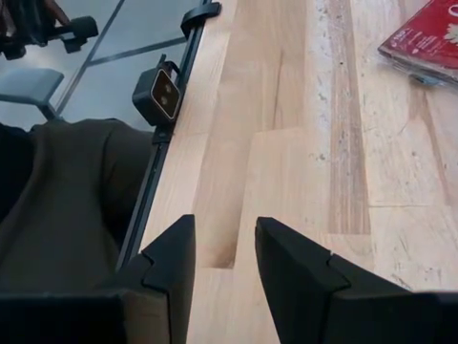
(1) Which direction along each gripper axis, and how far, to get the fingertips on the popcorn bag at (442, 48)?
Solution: 193 mm right; 63 mm up; 177 mm forward
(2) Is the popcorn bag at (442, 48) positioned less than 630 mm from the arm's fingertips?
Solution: yes
